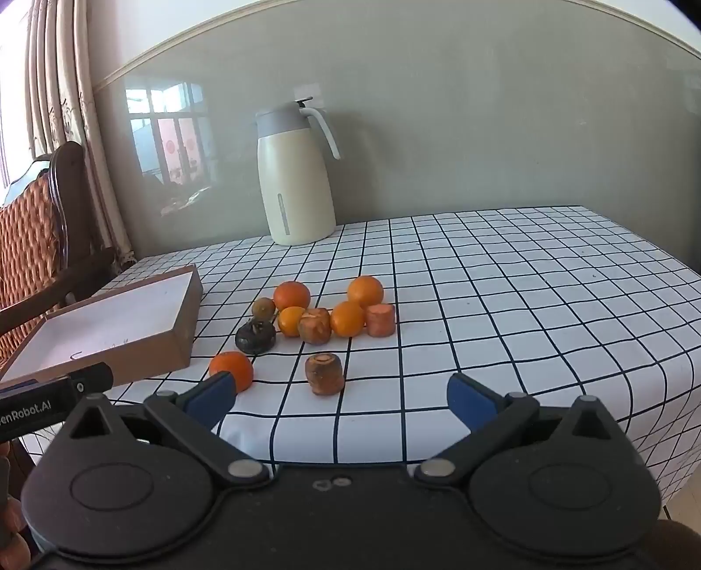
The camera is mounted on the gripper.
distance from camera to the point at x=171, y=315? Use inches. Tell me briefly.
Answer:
The depth of the point at x=171, y=315 is 17 in.
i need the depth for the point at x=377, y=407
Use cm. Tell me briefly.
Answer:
In this image, the depth of the point at x=377, y=407 is roughly 23 cm.
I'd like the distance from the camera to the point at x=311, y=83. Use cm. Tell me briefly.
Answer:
Along the camera's viewing axis, the point at x=311, y=83 is 59 cm out.
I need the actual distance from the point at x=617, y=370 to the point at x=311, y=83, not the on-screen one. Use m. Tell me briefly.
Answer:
Between the point at x=617, y=370 and the point at x=311, y=83, the distance is 0.71 m.
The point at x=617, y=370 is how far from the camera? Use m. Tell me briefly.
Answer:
In camera coordinates, the point at x=617, y=370 has a depth of 0.19 m.
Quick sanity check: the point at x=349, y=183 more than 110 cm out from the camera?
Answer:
No
